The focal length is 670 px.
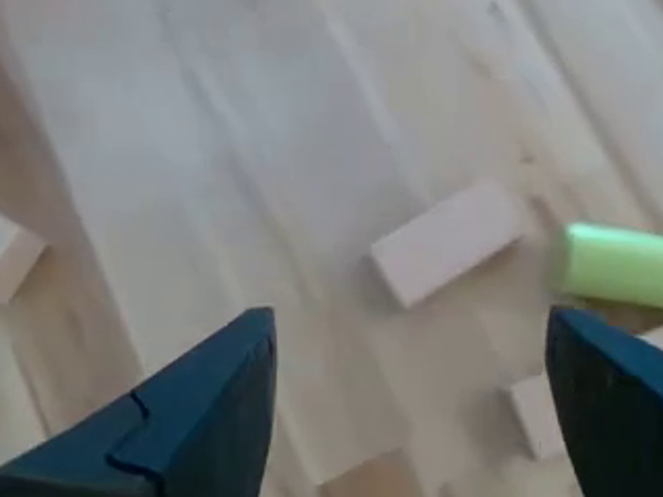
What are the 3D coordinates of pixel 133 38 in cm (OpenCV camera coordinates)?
(-9.1, -9.7, 30.7)

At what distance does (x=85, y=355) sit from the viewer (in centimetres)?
27.8

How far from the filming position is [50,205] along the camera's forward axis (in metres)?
0.291

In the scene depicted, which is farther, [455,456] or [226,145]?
[226,145]

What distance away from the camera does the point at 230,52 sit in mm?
306

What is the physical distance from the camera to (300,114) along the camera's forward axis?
30.0cm

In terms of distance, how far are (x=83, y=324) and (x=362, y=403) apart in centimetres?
11.9

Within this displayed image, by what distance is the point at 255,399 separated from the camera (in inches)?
3.57

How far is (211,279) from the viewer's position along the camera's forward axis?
0.285m

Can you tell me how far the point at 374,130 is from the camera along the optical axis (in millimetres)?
299

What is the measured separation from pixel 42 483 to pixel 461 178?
0.877 feet

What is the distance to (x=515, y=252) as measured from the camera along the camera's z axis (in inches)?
11.38

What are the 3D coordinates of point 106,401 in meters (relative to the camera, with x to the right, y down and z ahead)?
(-0.090, 0.061, 0.275)

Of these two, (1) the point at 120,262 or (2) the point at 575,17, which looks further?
(2) the point at 575,17

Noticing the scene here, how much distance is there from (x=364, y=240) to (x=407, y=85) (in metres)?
0.076

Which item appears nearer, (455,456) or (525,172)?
(455,456)

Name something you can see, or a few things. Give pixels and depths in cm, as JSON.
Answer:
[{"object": "green cylinder", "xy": [643, 267], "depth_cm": 26.1}, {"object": "tan block", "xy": [447, 244], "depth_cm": 27.4}]

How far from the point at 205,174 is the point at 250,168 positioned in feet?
0.065
